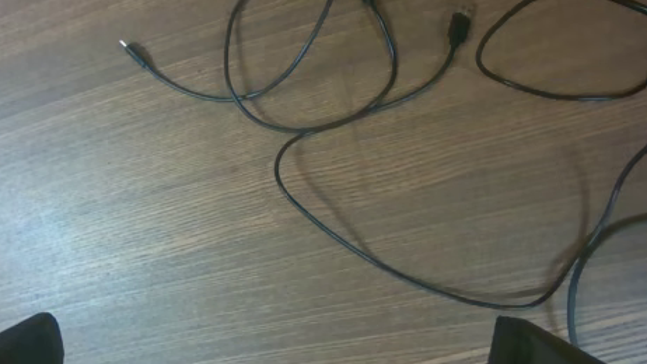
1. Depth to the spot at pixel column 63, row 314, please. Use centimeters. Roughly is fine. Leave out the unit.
35
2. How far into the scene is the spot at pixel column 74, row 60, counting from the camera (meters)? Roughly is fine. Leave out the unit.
0.37
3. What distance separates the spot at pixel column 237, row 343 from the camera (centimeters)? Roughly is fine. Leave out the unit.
34
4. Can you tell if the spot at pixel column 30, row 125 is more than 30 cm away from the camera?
Yep
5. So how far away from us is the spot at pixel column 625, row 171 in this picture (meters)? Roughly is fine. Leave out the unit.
0.34
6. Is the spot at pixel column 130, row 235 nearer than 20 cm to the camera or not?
Nope
